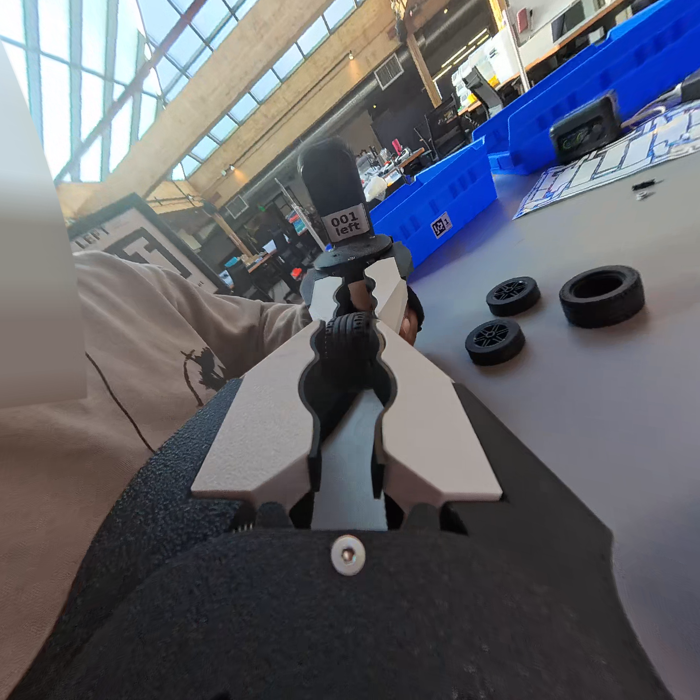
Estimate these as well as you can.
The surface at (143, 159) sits 182.9 inches from the camera.
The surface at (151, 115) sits 194.7 inches from the camera.
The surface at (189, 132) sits 178.4 inches from the camera.
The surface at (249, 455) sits 2.8 inches from the camera.
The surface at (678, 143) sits 12.1 inches from the camera.
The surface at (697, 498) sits 4.5 inches from the camera.
